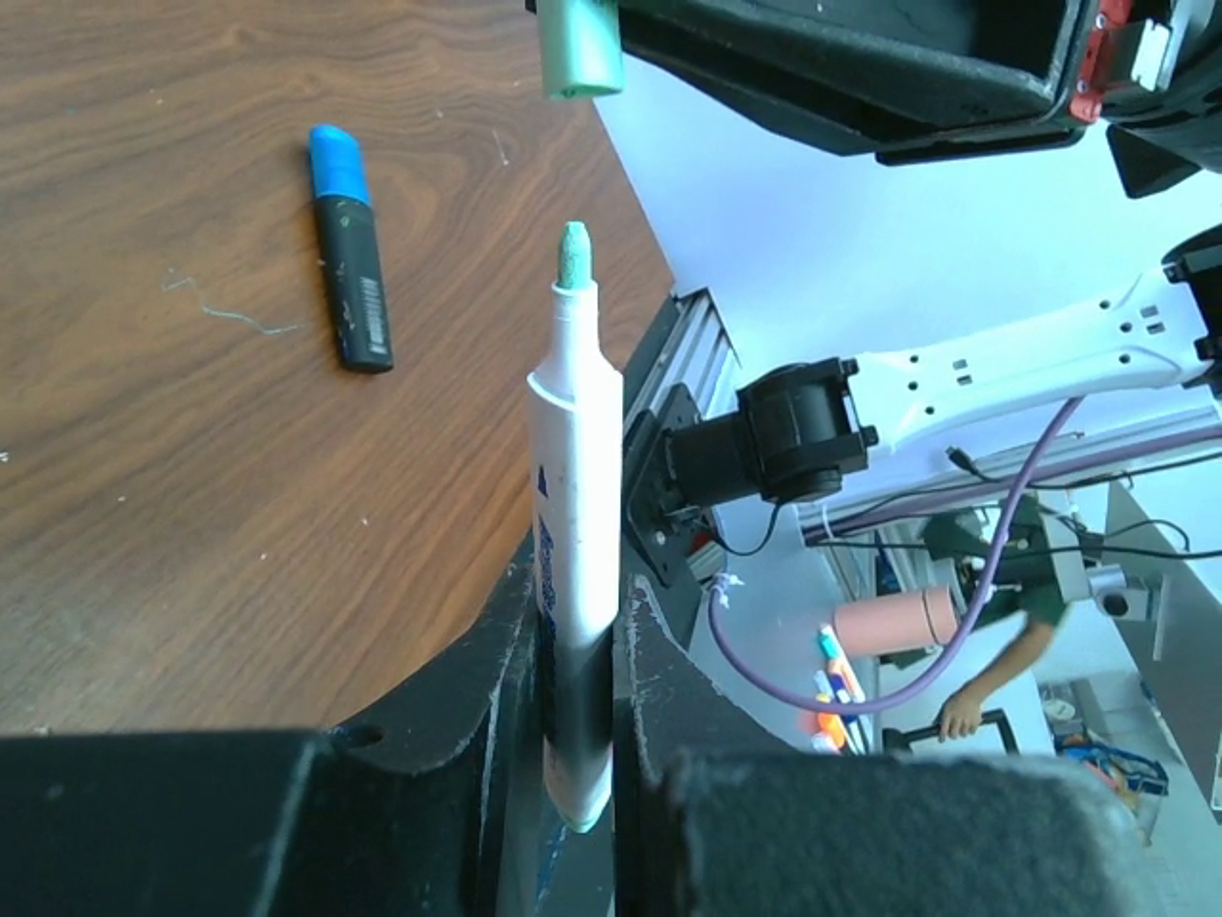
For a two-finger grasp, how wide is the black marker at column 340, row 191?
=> About 23 millimetres.
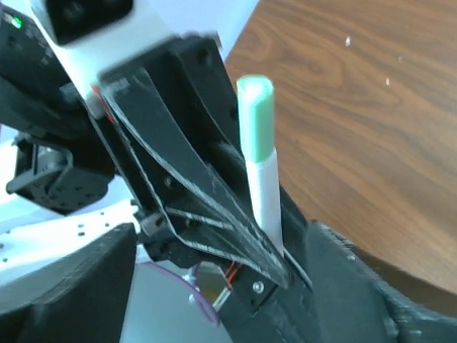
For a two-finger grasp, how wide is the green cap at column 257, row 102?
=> About 12 millimetres.
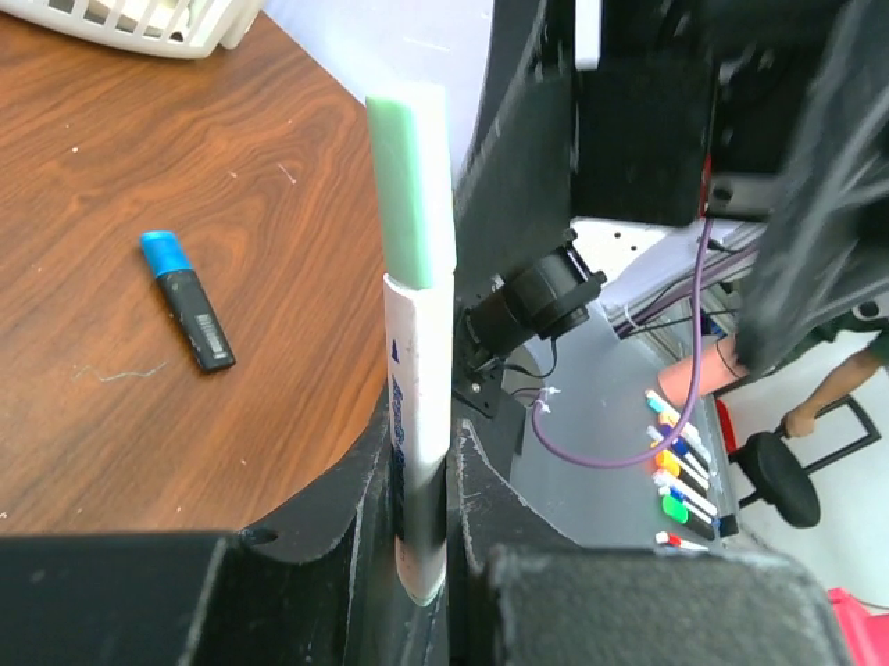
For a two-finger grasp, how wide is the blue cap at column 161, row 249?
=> About 22 millimetres.
